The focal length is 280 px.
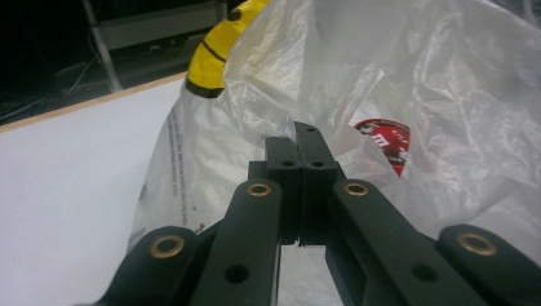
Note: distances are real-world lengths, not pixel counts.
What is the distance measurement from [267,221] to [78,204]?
266 mm

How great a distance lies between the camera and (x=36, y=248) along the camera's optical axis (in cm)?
22.6

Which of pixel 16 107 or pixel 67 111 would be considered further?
pixel 16 107

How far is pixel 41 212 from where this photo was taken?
0.252 m

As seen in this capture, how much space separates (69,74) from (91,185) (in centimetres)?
173.7

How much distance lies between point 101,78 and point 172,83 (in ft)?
5.045

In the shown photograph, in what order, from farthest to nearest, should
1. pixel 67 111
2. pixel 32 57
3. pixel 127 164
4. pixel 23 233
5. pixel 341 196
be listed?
1. pixel 32 57
2. pixel 67 111
3. pixel 127 164
4. pixel 23 233
5. pixel 341 196

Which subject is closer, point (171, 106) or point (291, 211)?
point (291, 211)

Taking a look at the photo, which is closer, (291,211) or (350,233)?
(350,233)

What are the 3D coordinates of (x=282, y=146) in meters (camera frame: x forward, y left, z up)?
(0.104, -0.004, 0.002)

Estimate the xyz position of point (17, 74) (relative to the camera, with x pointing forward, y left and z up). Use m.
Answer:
(1.434, 1.299, 0.405)

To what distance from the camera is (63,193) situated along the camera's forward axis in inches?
10.62

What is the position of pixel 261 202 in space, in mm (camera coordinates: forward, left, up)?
(74, 2, -13)

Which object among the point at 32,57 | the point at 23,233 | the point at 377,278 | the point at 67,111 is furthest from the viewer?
the point at 32,57

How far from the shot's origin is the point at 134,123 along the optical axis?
35.8 cm

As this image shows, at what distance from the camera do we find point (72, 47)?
1.532 m

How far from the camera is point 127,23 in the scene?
4.879ft

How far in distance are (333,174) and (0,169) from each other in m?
0.361

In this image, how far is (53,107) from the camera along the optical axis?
1.479 m

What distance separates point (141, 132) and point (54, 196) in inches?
4.50

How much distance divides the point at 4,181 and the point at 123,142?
11.2 cm

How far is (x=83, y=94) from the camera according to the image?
1.585 metres

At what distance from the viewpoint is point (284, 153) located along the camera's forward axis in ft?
0.321
